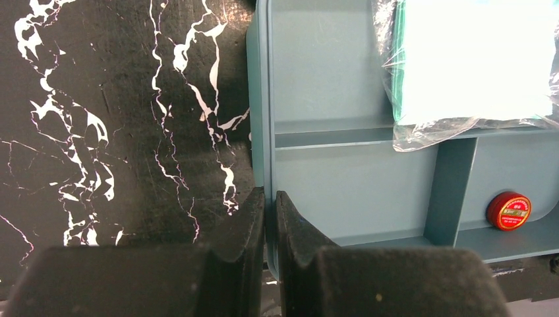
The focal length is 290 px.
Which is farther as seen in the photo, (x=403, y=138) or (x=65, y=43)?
(x=65, y=43)

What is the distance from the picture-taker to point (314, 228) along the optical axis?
92mm

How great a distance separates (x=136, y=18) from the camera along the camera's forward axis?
0.688ft

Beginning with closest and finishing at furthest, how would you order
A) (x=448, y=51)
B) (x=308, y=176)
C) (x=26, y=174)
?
(x=448, y=51), (x=308, y=176), (x=26, y=174)

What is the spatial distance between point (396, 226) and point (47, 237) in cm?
29.5

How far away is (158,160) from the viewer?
0.811ft

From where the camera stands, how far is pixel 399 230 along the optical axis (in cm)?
19.1

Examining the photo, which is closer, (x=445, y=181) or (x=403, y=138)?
(x=403, y=138)

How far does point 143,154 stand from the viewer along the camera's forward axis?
0.800 ft

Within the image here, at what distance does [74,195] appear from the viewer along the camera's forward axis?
9.68 inches

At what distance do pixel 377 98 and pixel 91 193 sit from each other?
9.59 inches

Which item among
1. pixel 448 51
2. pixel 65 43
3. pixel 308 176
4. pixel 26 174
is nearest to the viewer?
pixel 448 51

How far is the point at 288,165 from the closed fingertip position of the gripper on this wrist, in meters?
0.022

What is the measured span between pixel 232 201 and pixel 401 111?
18.0cm

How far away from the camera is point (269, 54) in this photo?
0.351 ft

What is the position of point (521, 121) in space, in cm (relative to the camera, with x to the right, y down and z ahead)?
(12.9, -2.1, 14.7)

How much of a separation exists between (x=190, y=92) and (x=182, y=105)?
0.50 inches

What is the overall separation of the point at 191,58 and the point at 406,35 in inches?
6.29

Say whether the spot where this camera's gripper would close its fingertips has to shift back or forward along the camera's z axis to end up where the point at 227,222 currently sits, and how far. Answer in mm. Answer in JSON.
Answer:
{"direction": "back", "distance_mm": 53}

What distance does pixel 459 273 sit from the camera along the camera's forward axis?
0.103 ft

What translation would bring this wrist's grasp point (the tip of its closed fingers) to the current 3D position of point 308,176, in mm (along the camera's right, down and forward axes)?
(22, -9, 17)

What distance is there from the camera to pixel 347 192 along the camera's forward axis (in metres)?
0.173

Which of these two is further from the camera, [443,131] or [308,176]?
[308,176]

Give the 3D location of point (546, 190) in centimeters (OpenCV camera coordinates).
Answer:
(17.9, 1.9, 18.5)

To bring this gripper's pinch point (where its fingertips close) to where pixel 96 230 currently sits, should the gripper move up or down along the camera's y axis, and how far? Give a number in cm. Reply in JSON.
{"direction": "down", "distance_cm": 4.6}

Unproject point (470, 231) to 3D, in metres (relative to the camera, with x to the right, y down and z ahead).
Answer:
(0.132, 0.047, 0.189)
